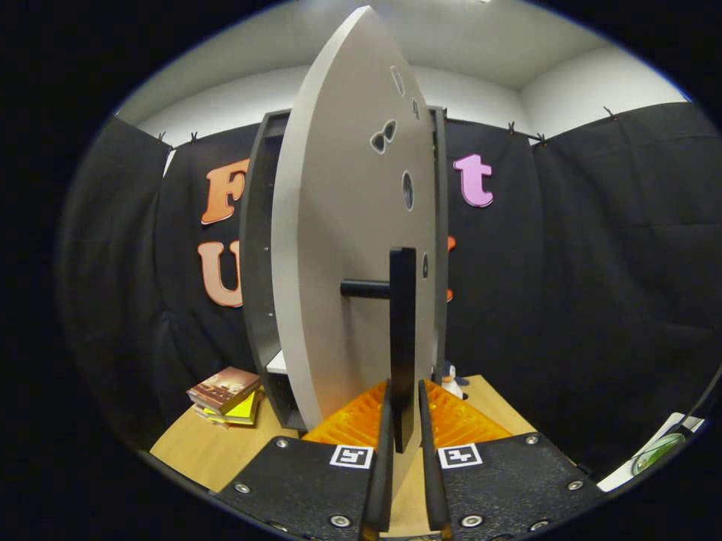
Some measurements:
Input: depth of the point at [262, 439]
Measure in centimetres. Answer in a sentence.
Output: The distance between the lens and the point at [262, 439] is 52.3 centimetres.
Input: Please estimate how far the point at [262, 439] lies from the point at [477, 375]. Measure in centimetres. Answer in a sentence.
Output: distance from the point at [262, 439] to the point at [477, 375] is roughly 91.7 centimetres
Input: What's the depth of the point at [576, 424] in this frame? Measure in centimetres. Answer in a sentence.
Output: From the lens, the point at [576, 424] is about 52.7 centimetres away.
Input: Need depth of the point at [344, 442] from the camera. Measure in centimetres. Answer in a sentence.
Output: The estimated depth of the point at [344, 442] from the camera is 7.7 centimetres.
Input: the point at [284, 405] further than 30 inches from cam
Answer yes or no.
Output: no
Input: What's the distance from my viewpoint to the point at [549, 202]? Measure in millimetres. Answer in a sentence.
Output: The range from the camera to the point at [549, 202] is 812 millimetres.
